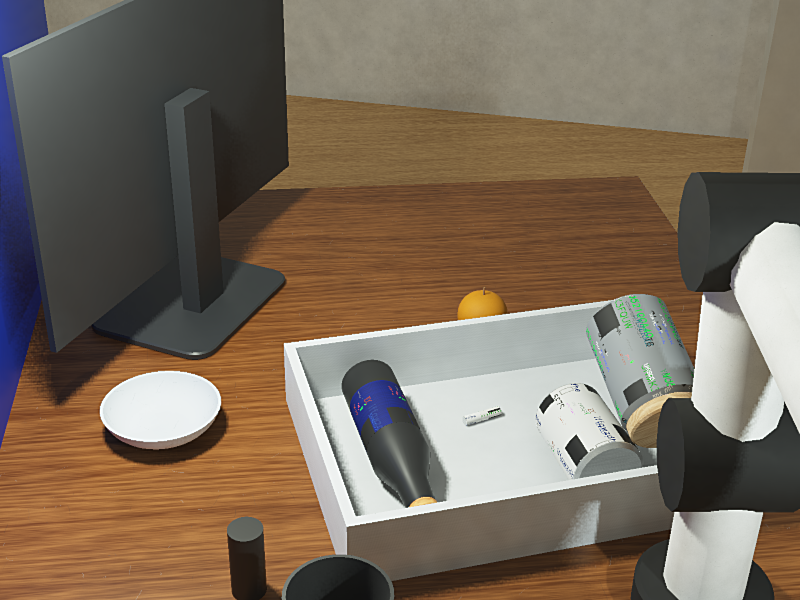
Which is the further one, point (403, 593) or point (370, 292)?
point (370, 292)

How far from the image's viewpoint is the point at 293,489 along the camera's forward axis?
3.836ft

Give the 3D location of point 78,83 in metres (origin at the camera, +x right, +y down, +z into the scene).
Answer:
(-0.319, -0.215, 1.156)

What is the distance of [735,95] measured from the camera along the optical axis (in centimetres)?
360.6

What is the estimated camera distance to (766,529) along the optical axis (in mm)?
1130

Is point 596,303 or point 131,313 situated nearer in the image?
point 596,303

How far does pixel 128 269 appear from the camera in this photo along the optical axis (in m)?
1.312

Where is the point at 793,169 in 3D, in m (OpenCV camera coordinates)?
(1.056, -0.350, 3.123)

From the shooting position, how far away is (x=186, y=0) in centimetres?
130.3

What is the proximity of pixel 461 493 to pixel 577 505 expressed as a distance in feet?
0.441

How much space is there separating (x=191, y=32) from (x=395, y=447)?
0.540m

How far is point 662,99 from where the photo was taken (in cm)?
366.1

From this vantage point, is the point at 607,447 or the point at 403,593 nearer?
the point at 403,593

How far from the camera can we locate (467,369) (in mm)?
1333

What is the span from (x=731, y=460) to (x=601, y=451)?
8.80 inches

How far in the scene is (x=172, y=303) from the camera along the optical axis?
145.4cm

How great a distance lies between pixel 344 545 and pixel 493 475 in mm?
213
